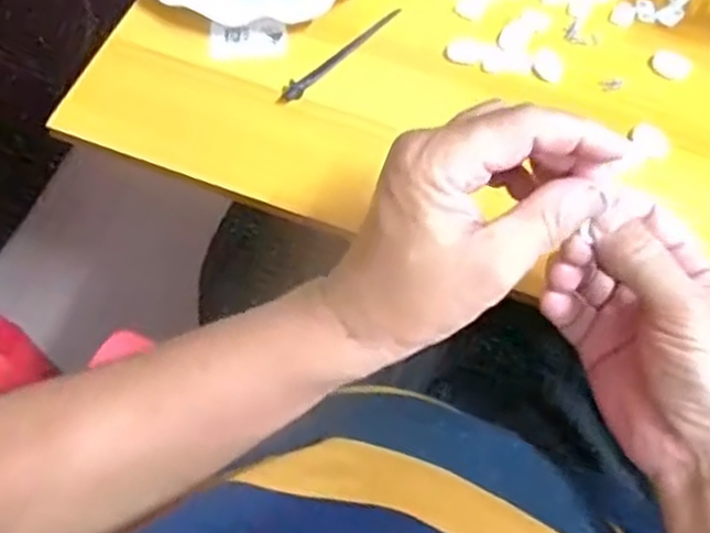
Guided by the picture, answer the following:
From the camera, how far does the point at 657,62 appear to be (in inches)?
19.07

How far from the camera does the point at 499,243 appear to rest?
30.6 centimetres

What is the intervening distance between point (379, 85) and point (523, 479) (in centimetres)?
25.4

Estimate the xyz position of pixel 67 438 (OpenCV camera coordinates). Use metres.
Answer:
(-0.113, 0.067, 0.333)

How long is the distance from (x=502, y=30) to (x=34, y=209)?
30.79 inches

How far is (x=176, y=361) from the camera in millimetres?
337

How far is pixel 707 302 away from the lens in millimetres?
311

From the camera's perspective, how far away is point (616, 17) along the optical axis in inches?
19.74

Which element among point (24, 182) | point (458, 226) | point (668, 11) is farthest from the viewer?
point (24, 182)

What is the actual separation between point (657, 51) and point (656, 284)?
0.24 metres

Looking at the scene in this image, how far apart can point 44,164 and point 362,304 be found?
0.80 meters

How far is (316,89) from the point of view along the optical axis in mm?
499

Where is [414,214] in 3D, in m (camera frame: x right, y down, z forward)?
(0.023, -0.021, 0.305)

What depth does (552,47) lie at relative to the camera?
0.49m

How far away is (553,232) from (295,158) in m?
0.22

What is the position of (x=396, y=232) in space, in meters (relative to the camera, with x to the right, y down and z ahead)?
(0.017, -0.014, 0.309)

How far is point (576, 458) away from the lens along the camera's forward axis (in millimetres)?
425

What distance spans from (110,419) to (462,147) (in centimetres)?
17.9

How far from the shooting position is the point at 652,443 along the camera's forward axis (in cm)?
33.1

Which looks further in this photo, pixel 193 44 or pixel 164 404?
pixel 193 44

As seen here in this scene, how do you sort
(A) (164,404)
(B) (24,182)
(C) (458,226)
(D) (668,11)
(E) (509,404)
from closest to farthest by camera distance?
(C) (458,226), (A) (164,404), (E) (509,404), (D) (668,11), (B) (24,182)

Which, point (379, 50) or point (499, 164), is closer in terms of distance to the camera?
point (499, 164)

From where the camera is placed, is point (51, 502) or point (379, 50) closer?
point (51, 502)
